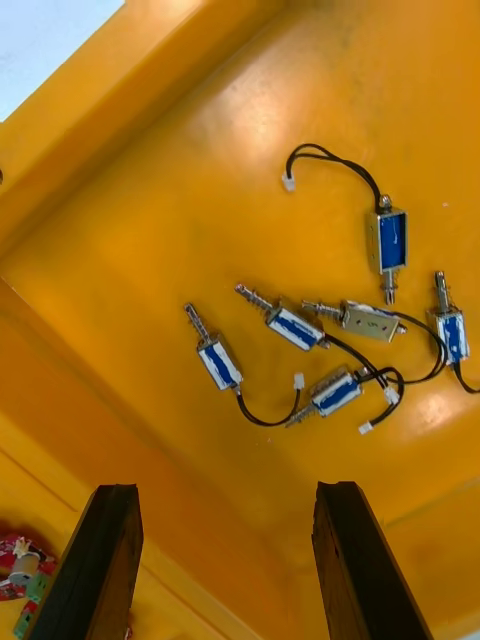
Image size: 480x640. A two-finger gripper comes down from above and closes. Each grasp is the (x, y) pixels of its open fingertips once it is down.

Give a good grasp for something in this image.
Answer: [[263, 342], [305, 290]]

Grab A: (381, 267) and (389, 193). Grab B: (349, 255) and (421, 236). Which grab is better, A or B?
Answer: B

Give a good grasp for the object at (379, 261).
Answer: [[349, 258], [420, 245]]

